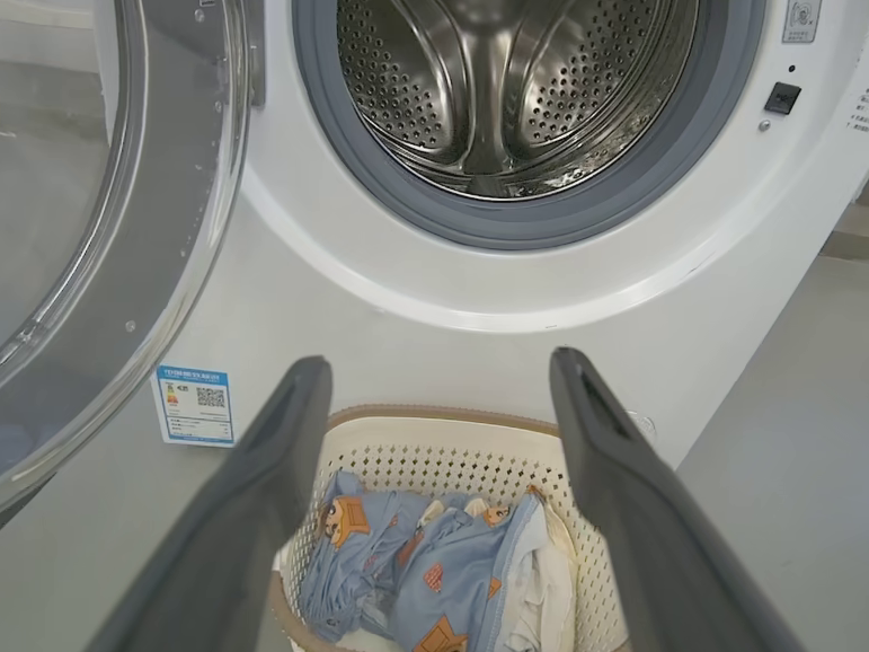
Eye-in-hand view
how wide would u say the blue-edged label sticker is Close to 6.8 centimeters.
